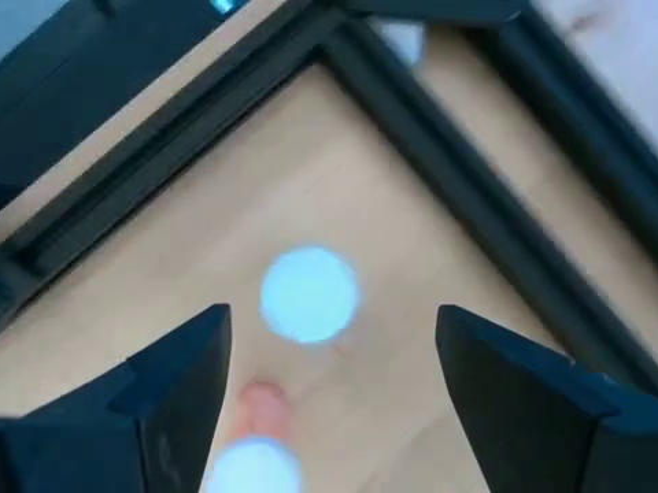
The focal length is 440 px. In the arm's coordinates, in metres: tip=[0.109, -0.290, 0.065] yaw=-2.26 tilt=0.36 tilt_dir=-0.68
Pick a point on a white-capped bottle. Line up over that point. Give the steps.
White-capped bottle: pixel (309, 291)
Spot straight below the gripper: (340, 313)
Gap right in the picture ≈ -0.009 m
Gap up in the picture ≈ 0.007 m
Picture right, in the arm's axes = (cos(yaw), sin(yaw)) = (cos(-2.26), sin(-2.26)) = (-0.636, -0.772)
Picture up, in the arm's axes = (-sin(yaw), cos(yaw)) = (0.772, -0.636)
Move = gap right × picture right + gap up × picture up = -0.009 × (-0.636, -0.772) + 0.007 × (0.772, -0.636) = (0.011, 0.002) m
New position = tip + move = (0.109, -0.290) + (0.011, 0.002) = (0.120, -0.288) m
Distance to move = √(0.011² + 0.002²) = 0.011 m
Lined up before the move (within 0.02 m)? 0.011 < 0.02, so yes
